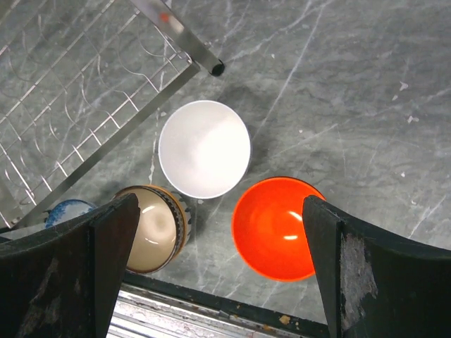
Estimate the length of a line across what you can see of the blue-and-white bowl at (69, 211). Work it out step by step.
Actual size ~ 6.4 cm
Opposite edges: (45, 218), (86, 202)
Apparent size = sqrt((86 - 45)**2 + (218 - 202)**2) = 44 px
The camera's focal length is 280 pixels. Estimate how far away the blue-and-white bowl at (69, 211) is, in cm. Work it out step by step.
Depth = focal length * actual size / apparent size = 280 * 6.4 / 44 = 40.7 cm
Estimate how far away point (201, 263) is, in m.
0.408
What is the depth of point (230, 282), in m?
0.397
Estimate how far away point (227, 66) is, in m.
0.387
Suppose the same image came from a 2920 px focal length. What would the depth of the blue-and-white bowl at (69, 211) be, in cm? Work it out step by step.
Depth = focal length * actual size / apparent size = 2920 * 6.4 / 44 = 424.7 cm
